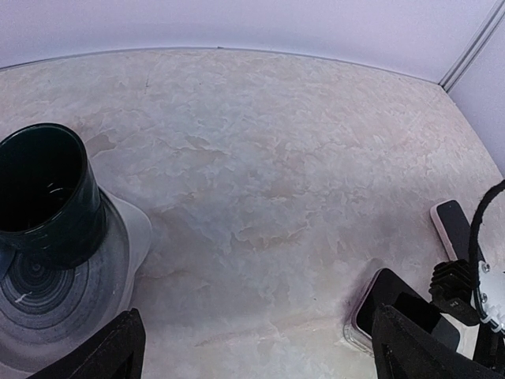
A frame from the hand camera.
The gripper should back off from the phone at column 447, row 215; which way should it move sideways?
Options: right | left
left
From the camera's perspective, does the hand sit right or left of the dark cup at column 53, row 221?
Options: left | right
right
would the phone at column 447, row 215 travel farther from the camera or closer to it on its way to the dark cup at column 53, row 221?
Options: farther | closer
closer
